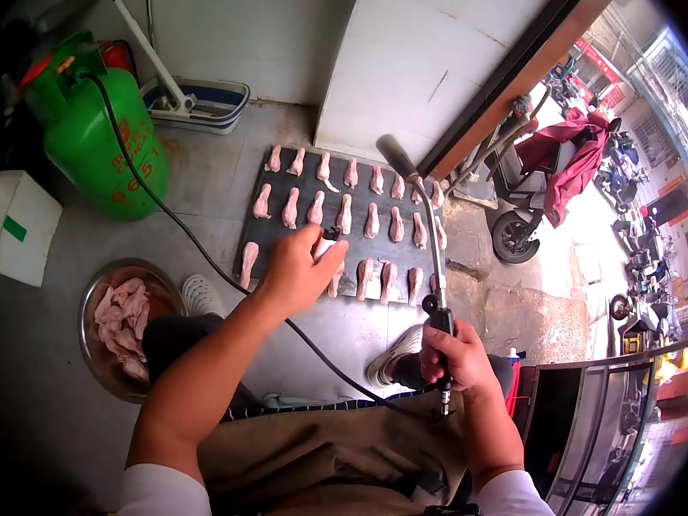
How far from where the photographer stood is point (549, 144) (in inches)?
47.26

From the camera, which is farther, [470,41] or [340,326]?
[340,326]

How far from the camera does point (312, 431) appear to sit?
1.194 ft

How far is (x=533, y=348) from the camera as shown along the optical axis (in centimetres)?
174.5

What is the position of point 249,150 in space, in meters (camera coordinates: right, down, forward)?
(-0.356, -0.409, 0.909)

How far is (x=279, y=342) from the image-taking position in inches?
27.50

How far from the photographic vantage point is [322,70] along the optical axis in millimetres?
927

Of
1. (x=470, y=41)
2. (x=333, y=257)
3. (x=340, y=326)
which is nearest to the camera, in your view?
(x=333, y=257)

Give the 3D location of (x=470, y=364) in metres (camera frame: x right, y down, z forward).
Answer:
(0.153, 0.128, 0.275)

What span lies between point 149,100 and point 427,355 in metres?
1.297

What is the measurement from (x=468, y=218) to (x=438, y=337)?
1.076m

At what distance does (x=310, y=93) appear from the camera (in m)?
0.980

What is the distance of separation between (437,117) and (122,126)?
2.994 ft

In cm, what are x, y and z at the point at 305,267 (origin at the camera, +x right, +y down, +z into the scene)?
(-4.1, 1.0, 28.5)

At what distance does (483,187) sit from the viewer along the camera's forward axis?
1.254 meters

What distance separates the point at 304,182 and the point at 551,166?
154.0 cm

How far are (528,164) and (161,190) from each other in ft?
6.905

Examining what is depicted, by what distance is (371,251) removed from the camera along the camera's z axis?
86.4 cm

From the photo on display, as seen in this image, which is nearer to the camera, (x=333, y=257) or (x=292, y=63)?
(x=333, y=257)

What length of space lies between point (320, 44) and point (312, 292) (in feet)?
3.656

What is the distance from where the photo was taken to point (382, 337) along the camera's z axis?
844 mm

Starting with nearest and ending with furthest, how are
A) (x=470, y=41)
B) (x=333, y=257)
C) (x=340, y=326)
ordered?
(x=333, y=257), (x=470, y=41), (x=340, y=326)
